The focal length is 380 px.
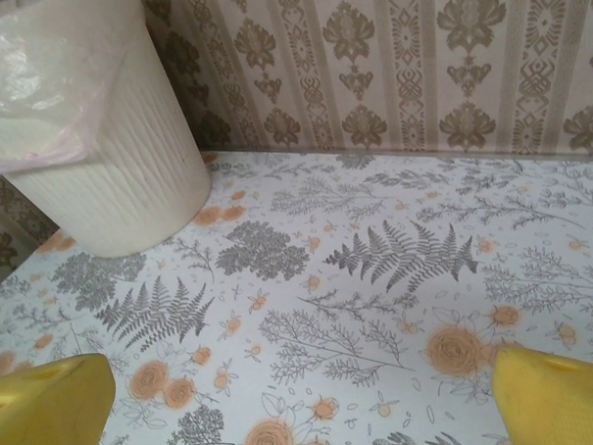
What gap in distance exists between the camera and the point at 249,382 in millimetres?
349

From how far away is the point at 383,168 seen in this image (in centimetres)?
52.1

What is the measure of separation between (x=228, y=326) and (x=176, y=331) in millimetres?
61

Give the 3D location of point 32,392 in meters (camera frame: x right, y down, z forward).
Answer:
(-0.049, 0.032, 0.071)

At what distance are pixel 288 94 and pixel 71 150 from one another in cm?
31.2

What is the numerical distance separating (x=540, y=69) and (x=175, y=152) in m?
0.446

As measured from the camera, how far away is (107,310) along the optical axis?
0.467 meters

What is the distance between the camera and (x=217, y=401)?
34.5 cm

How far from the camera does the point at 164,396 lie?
1.188ft

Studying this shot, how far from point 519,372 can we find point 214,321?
1.190 ft

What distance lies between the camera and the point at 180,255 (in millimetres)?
503

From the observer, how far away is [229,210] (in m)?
0.546

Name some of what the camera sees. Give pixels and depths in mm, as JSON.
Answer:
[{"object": "bin", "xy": [109, 174], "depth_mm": 449}]

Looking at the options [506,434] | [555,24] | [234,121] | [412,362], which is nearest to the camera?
[506,434]

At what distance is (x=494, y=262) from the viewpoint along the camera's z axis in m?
0.370

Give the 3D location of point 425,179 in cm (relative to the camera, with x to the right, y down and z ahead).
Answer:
(16.3, -5.4, 48.1)

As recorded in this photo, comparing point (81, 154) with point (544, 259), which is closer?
point (544, 259)
